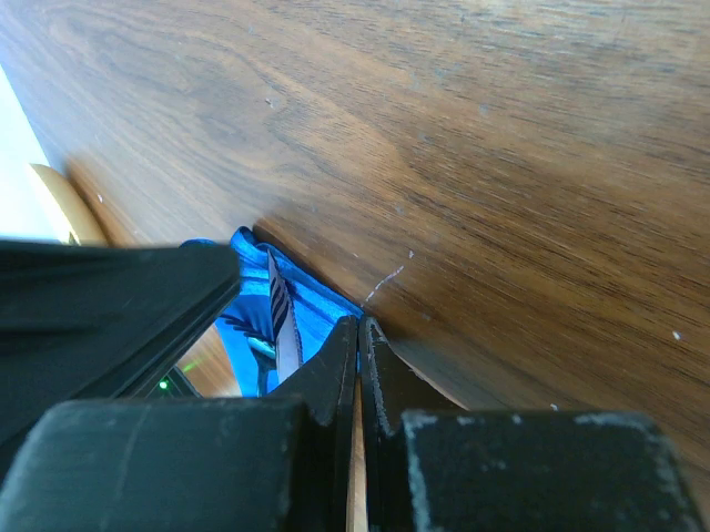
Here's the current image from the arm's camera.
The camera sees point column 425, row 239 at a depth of 113 mm.
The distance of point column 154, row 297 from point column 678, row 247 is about 117 mm.
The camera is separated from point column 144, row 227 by 326 mm.
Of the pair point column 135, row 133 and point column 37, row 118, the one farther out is point column 37, row 118.
